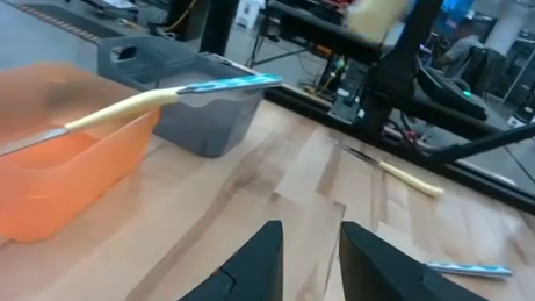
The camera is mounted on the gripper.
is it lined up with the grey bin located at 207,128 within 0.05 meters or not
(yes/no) no
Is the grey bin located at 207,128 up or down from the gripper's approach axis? down
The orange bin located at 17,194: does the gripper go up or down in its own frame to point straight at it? down
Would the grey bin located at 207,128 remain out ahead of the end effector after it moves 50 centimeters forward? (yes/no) no
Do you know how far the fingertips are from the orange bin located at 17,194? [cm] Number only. 21.9
